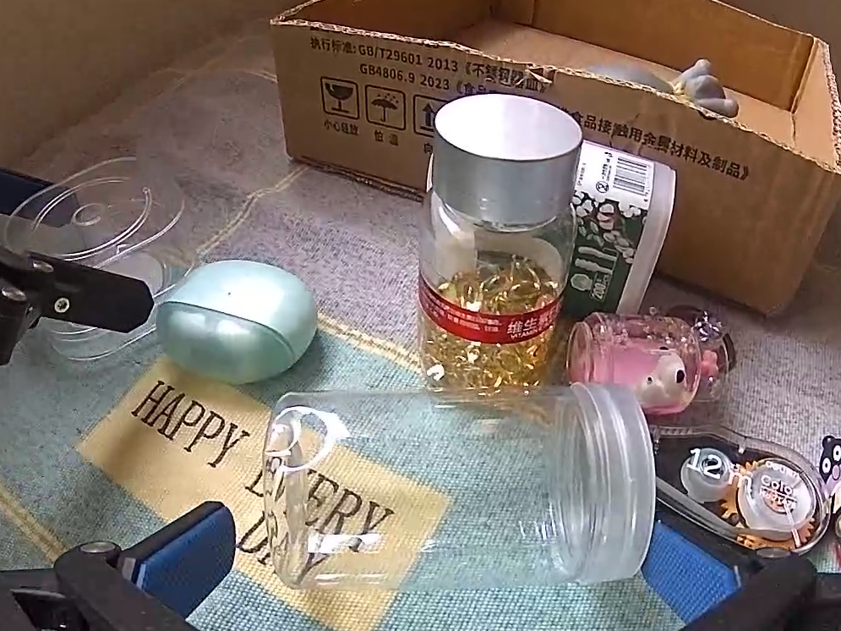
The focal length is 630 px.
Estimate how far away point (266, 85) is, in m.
0.356
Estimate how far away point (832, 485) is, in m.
0.179
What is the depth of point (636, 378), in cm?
19.2
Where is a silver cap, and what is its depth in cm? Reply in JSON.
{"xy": [505, 161], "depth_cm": 14.5}
